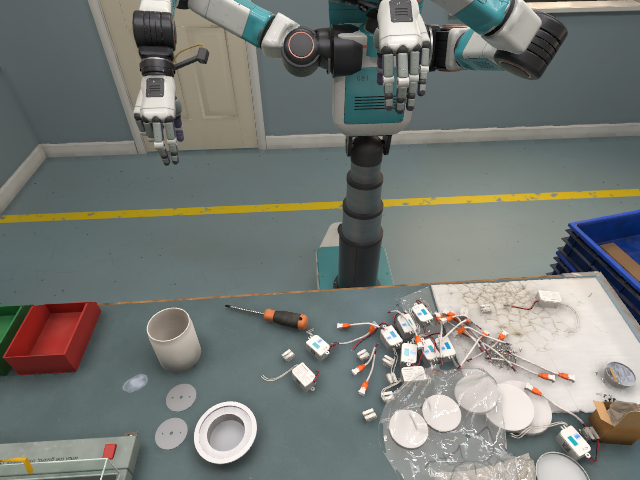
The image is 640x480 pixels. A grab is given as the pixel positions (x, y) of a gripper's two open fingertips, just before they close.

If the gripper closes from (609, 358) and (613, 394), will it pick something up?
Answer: Yes

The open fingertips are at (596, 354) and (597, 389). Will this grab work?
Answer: No

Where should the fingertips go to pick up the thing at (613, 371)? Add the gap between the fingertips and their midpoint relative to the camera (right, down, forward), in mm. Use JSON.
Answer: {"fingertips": [[598, 364], [637, 391]], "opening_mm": 75, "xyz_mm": [592, 274, 849]}

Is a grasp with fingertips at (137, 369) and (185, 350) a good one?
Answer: No

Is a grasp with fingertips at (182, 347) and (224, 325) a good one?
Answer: No

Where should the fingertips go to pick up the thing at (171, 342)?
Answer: [[151, 352], [197, 335]]

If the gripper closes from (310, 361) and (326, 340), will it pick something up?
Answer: Yes

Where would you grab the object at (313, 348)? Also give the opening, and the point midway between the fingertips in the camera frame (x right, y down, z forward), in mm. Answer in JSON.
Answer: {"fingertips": [[309, 357], [327, 342]], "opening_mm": 54, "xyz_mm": [-3, 234, 910]}

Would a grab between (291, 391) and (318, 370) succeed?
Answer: Yes

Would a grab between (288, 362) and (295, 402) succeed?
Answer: No

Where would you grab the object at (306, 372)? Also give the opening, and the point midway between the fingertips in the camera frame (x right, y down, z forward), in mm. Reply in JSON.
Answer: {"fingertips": [[294, 389], [314, 371]], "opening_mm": 55, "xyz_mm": [-31, 281, 857]}

